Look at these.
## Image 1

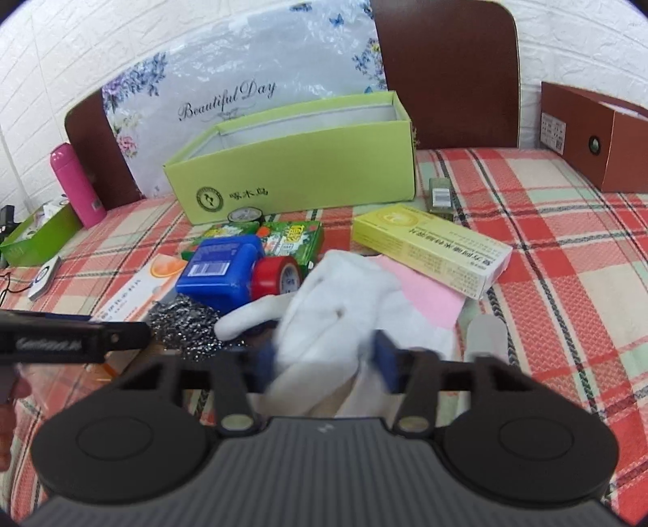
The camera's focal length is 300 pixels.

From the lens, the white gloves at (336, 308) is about 0.146 m away.
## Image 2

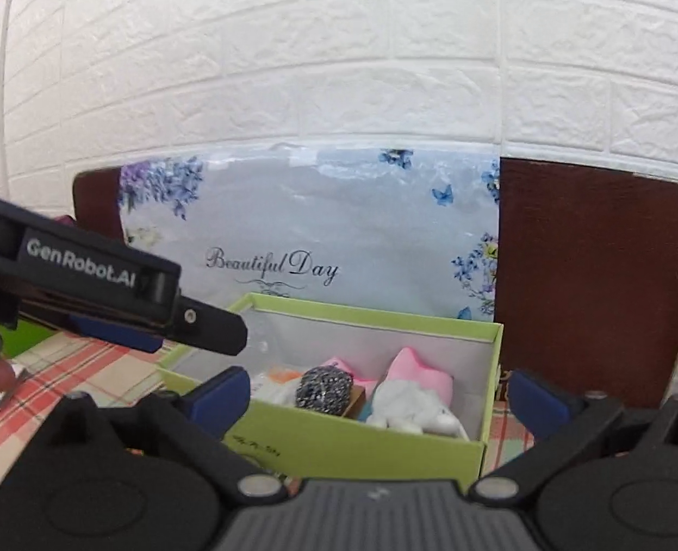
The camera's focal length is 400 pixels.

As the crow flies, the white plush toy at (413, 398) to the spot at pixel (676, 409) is 0.257 m.
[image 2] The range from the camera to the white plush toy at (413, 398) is 0.312 m.
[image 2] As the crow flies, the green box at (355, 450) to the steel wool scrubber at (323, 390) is 0.070 m.
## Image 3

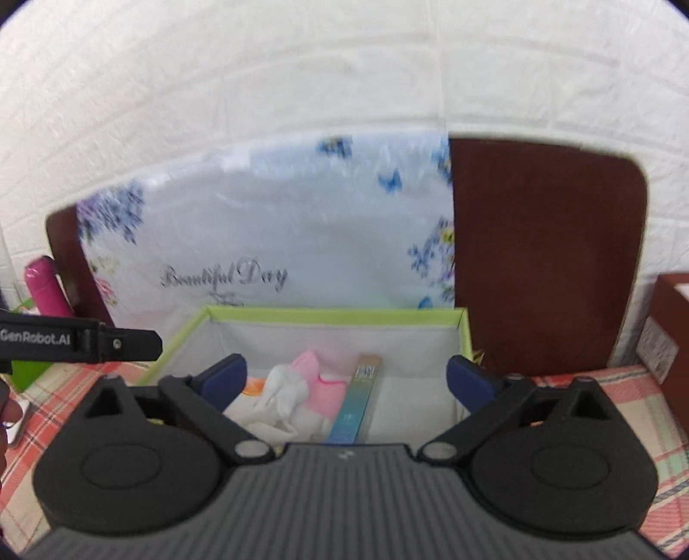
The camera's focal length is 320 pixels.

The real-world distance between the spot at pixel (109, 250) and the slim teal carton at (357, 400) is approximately 0.364 m.
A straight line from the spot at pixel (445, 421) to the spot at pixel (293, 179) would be 0.257 m long.
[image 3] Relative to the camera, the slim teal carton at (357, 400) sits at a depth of 0.261 m.
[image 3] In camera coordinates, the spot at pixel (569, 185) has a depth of 0.216 m.
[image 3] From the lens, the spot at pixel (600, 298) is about 0.248 m away.
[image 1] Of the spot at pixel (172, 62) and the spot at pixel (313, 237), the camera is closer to the spot at pixel (313, 237).
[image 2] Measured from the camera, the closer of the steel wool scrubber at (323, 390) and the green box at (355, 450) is the green box.
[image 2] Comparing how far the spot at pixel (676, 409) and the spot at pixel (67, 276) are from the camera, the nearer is the spot at pixel (676, 409).
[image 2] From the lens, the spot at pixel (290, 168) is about 0.390 m away.
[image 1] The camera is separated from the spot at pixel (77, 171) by 0.436 m.
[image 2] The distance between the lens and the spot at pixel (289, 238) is 0.415 m.
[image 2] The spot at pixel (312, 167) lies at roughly 0.381 m from the camera.
